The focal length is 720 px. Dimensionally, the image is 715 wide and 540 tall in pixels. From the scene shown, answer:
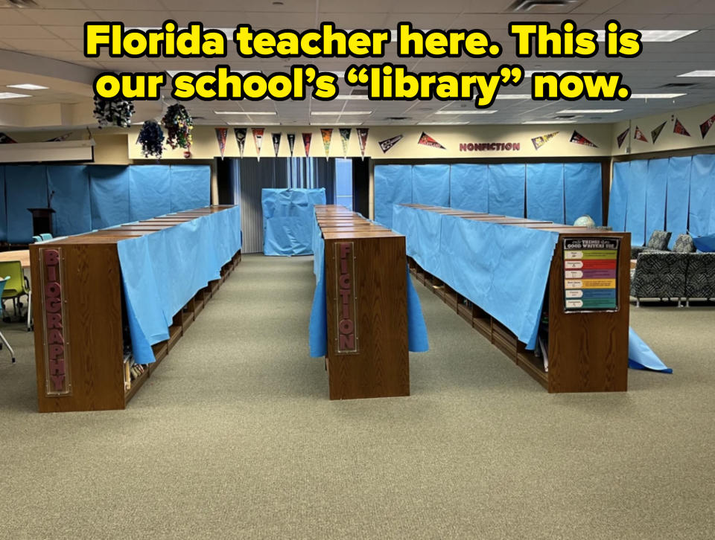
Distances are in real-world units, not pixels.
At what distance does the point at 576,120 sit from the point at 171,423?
40.7ft

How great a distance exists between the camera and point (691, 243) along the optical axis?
10570mm

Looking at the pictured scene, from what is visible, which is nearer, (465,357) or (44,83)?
(465,357)

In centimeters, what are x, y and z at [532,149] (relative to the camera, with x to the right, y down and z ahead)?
(386, -266, 1585)

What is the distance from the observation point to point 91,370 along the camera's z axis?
15.4ft

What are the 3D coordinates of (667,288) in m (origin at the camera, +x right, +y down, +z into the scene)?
(3.66, 0.22, 8.45)

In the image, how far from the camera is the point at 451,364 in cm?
584

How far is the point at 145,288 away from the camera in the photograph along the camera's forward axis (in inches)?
204

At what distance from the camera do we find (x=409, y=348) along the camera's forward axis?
5023 mm

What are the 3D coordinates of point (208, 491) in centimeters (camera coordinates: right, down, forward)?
(-71, 105, 340)

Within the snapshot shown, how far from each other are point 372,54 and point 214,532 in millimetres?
5382

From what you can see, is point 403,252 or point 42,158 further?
point 42,158

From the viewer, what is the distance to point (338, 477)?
3.54m

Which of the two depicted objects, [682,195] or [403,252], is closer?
[403,252]

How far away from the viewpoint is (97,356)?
15.4 ft

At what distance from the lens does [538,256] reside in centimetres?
522

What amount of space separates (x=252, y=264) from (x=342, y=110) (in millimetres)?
3611

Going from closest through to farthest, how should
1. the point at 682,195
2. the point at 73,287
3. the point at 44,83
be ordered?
1. the point at 73,287
2. the point at 44,83
3. the point at 682,195

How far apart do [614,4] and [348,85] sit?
445cm

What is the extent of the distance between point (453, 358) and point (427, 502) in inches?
112

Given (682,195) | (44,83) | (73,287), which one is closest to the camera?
(73,287)

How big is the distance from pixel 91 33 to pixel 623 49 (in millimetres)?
4985

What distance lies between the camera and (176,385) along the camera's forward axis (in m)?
5.34
